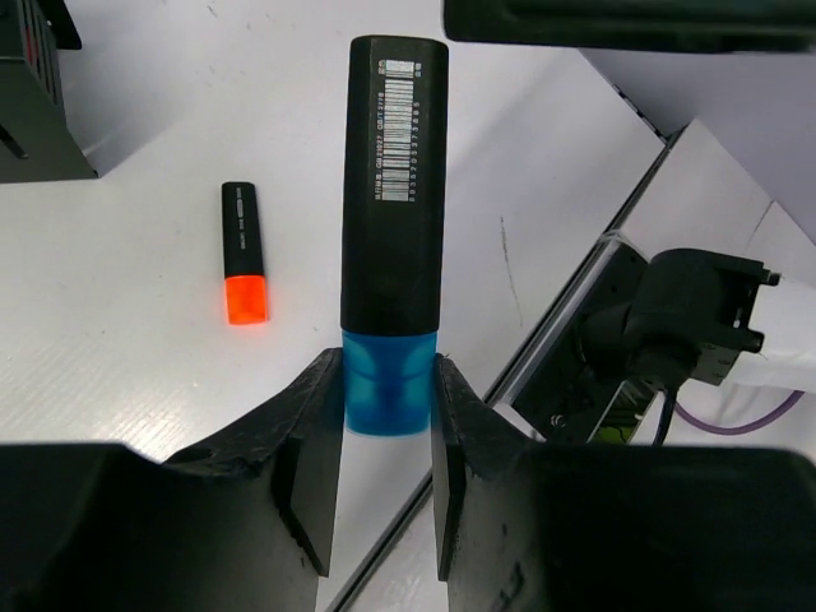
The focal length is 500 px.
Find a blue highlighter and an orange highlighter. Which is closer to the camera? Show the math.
Blue highlighter: pixel (394, 193), depth ≈ 12.6 cm
Orange highlighter: pixel (244, 254), depth ≈ 35.2 cm
Compare the depths: 12.6 < 35.2
Answer: blue highlighter
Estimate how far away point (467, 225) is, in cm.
43.3
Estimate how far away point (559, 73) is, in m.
0.501
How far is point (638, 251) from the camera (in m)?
0.476
